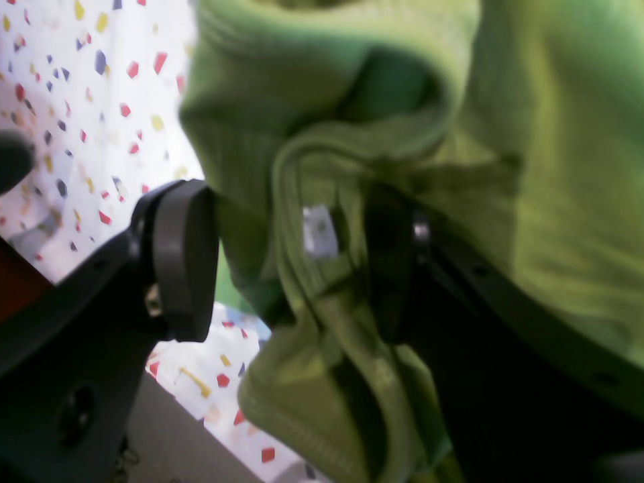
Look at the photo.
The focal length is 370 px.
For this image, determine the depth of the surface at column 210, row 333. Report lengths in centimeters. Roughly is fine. 23 centimeters.
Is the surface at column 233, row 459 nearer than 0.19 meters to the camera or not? No.
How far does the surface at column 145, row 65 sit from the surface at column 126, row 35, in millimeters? 23 millimeters.
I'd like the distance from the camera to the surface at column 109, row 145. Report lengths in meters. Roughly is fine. 0.24 meters.
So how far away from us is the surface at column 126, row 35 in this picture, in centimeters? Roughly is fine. 21 centimeters.
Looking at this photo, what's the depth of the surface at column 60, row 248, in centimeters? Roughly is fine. 29 centimeters.
